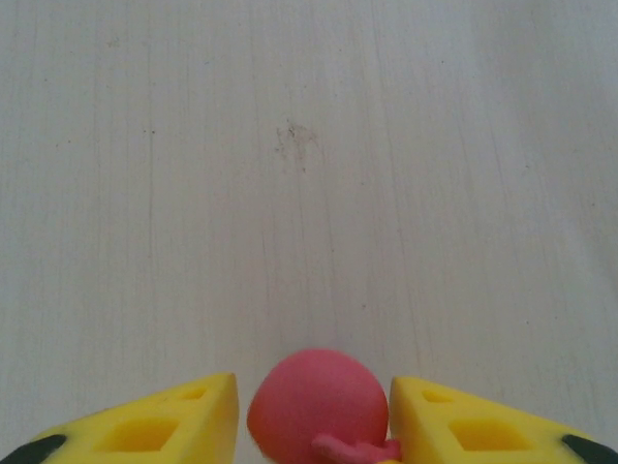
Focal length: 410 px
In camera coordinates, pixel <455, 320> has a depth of 0.12 meters.
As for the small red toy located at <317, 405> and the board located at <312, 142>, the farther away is the board.
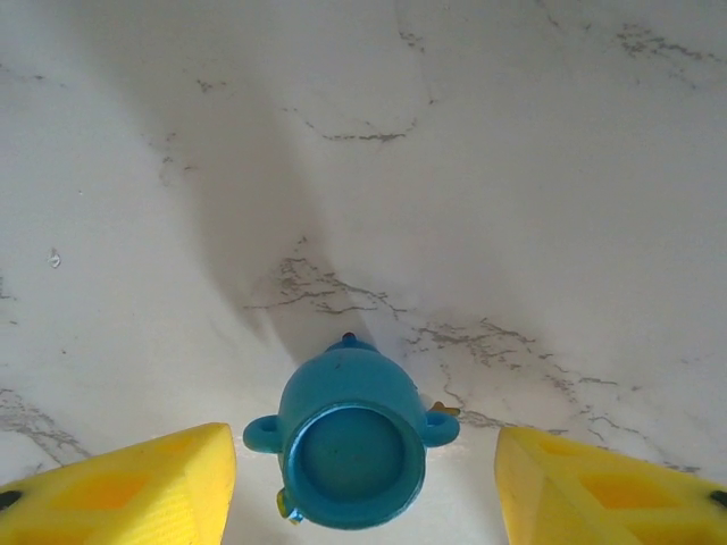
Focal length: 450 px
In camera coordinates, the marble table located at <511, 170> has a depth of 0.11 meters.
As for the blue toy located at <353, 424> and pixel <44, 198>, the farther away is pixel <44, 198>.
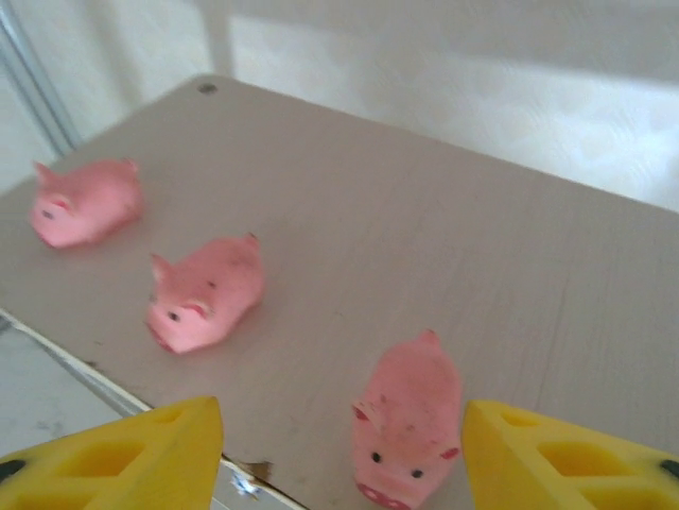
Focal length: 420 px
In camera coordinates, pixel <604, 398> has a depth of 0.14 meters.
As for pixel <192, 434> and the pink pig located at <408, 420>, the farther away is the pink pig located at <408, 420>.
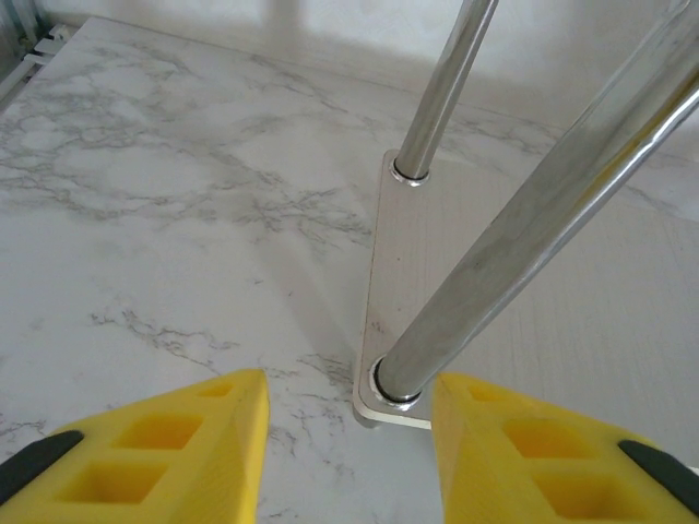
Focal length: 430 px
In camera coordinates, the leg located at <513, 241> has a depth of 0.12 meters.
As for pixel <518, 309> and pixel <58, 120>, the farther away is pixel <58, 120>.
